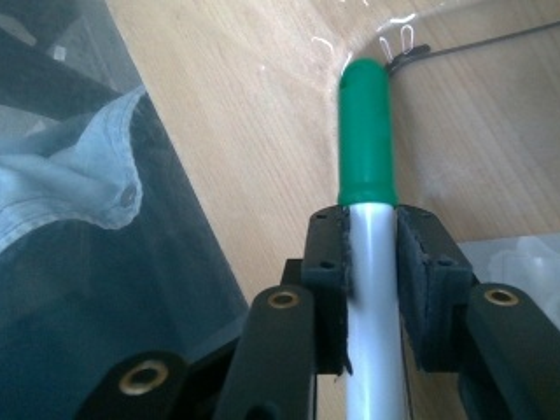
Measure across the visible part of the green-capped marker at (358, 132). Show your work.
True size ≈ 1.5 cm
Endpoints: (340, 132), (391, 132)
Size in pixels = 391 − 340 = 51 px
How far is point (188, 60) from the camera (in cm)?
16.1
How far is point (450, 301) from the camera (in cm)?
7.4
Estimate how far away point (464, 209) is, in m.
0.122
